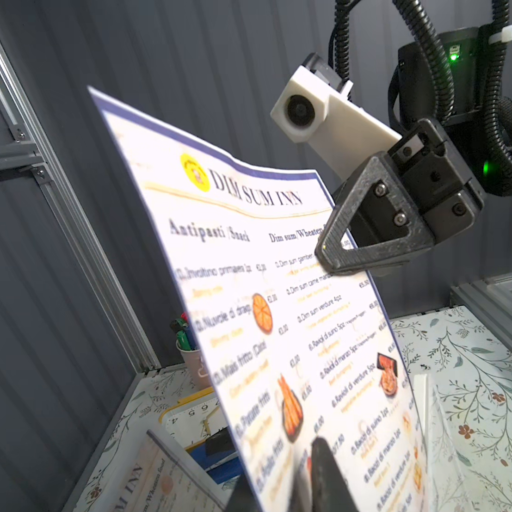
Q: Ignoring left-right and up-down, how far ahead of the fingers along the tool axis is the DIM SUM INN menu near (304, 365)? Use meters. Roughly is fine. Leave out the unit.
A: 0.03
